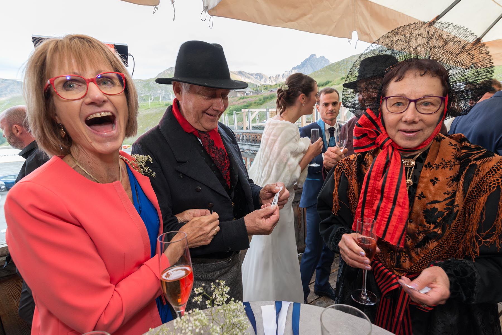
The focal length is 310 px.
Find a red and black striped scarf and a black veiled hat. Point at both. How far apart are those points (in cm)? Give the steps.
Red and black striped scarf: pixel (384, 178), depth ≈ 98.6 cm
Black veiled hat: pixel (426, 46), depth ≈ 96.5 cm
Difference in the image plane ≈ 42.7 cm
Depth difference = 98.6 − 96.5 = 2.1 cm
Straight-line distance = √(difference in the image plane² + depth difference²) = √(42.7² + 2.1²) = 42.8 cm
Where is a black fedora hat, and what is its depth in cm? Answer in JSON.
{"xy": [202, 67], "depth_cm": 107.5}
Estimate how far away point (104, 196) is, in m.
0.795
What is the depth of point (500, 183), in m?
0.851
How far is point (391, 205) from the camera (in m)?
0.966
